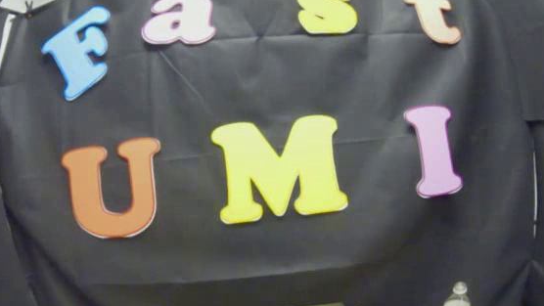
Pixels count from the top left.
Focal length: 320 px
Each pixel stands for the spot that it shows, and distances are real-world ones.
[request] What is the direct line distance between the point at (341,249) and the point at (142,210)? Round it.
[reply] It's about 0.54 m.
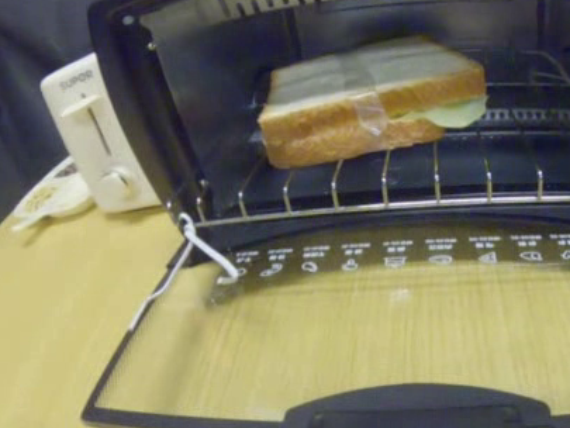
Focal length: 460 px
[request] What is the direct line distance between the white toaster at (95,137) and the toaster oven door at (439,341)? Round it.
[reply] It's about 0.29 m.
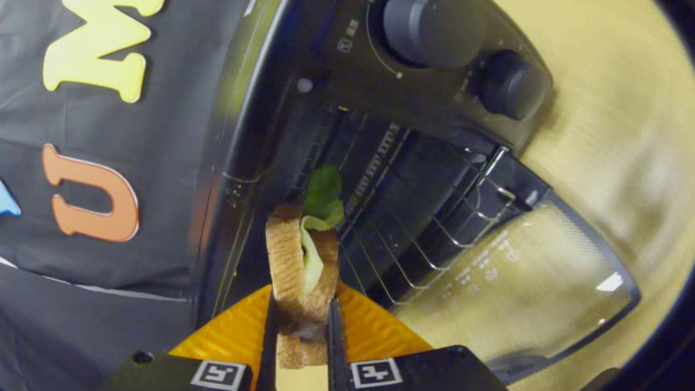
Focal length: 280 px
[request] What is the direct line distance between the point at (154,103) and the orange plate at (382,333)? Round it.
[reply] It's about 0.54 m.
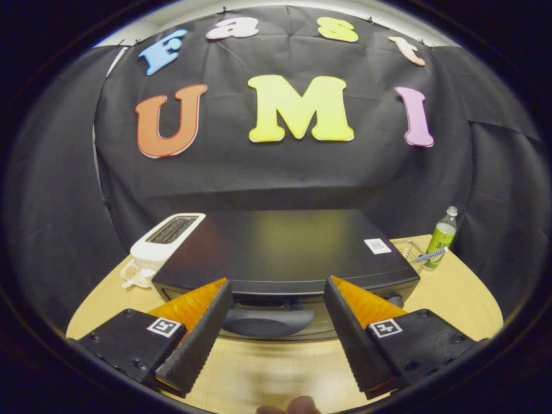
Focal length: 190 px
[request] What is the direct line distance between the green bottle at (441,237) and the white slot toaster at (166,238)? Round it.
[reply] It's about 0.57 m.
